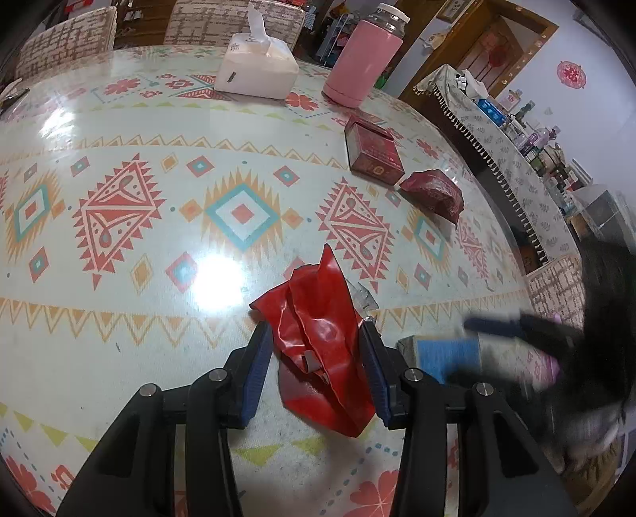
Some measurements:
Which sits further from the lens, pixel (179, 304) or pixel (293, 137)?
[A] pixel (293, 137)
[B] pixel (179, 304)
A
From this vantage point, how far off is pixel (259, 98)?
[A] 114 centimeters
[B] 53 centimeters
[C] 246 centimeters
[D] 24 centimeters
D
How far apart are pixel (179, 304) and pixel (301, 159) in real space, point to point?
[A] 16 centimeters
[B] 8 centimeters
A
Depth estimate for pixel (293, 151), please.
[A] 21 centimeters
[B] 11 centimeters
A
